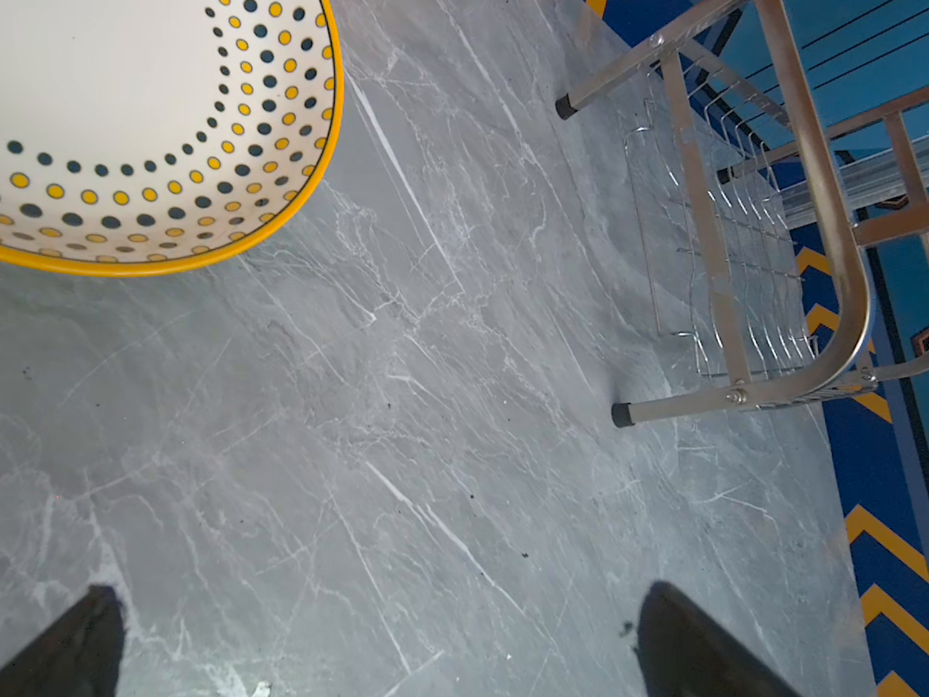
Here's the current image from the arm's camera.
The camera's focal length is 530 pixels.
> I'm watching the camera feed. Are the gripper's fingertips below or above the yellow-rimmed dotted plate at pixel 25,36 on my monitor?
Below.
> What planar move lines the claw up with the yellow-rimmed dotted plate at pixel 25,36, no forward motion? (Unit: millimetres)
Left by 132 millimetres, then up by 84 millimetres.
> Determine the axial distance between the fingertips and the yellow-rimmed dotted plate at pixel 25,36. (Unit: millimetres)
153 millimetres.
